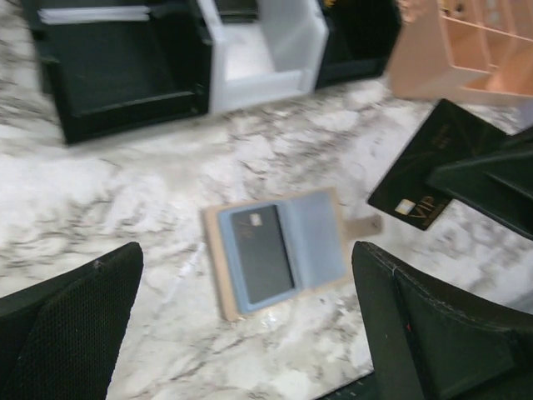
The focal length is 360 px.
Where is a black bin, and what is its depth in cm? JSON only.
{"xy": [125, 68], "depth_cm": 31.7}
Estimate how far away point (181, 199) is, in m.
0.33
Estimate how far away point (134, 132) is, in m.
0.32
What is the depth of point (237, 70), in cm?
37.3
